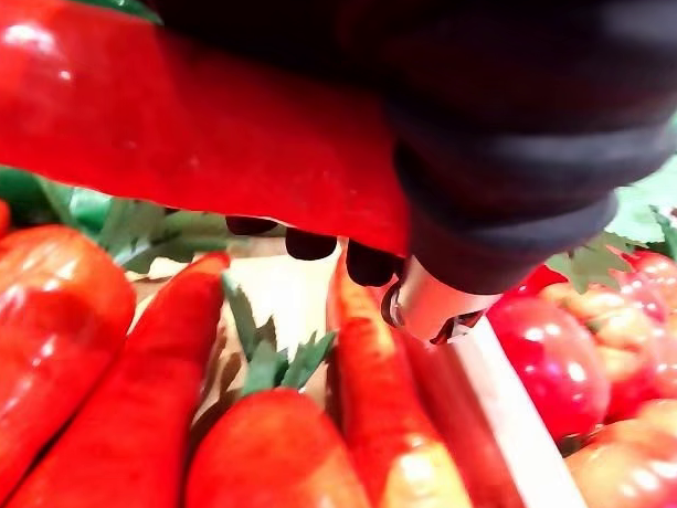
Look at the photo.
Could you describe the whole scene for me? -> A dark gripper with a ribbed black part and a metallic tip reaches in from the top, next to a large, glossy red object. Below it are long and rounded red-orange pieces that look like produce, some with green tops. On the right, beyond a pale divider, are more shiny, round red and orange pieces with green leaves nearby.
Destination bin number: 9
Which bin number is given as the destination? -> The destination is bin number 9.
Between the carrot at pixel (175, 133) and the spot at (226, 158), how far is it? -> ~1.1 cm.
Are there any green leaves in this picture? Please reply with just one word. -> Yes
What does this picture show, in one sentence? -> It shows a close-up of a dark gripper over a display of shiny red and orange produce with green leaves.
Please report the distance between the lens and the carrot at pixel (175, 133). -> ~7.2 cm.
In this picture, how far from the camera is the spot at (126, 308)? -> ~11.5 cm.
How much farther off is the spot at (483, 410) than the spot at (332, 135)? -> ~4.6 cm.
